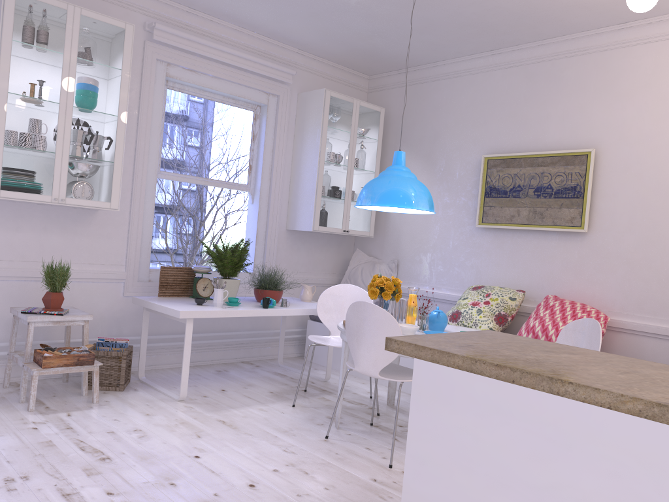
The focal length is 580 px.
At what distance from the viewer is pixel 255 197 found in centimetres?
545

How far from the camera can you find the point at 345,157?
5.52 m

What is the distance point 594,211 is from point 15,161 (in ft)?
13.2

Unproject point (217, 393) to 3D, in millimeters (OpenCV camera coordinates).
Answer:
(-838, 1021, 4142)

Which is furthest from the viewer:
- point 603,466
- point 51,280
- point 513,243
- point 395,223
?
point 395,223

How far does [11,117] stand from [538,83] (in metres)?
3.90

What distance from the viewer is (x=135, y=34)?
14.6 ft

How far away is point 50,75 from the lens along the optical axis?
3703 millimetres

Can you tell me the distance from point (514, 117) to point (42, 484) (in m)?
4.27

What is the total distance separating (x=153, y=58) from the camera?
4.57 m

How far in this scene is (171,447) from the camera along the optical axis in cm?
305

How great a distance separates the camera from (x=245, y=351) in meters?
5.35

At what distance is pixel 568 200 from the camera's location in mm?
4466

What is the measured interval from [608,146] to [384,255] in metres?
2.36

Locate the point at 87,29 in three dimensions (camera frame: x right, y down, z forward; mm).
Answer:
(-1638, -1465, 3837)

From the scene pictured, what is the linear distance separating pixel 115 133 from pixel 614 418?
3.61 metres

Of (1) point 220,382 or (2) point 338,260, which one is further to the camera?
(2) point 338,260

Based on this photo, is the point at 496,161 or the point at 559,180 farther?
the point at 496,161

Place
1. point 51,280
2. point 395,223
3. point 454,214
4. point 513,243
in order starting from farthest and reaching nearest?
point 395,223, point 454,214, point 513,243, point 51,280

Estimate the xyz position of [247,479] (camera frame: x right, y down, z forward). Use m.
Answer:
(-0.41, 1.08, 2.74)

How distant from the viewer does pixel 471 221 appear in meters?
5.17

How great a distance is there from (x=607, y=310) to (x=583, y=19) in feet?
7.01

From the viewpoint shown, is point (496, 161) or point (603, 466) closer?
point (603, 466)
